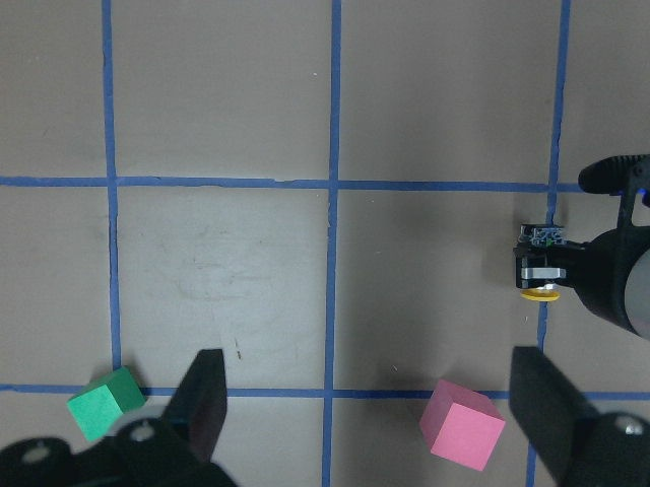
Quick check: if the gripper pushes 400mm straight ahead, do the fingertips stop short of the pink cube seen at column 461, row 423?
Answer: No.
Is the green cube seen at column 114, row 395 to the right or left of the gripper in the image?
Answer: left
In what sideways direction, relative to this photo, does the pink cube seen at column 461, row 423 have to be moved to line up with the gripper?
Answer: left
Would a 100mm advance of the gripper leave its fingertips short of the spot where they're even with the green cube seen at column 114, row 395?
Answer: Yes.
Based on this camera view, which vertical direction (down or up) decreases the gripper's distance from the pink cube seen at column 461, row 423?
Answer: down
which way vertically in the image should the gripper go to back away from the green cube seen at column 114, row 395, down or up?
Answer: up
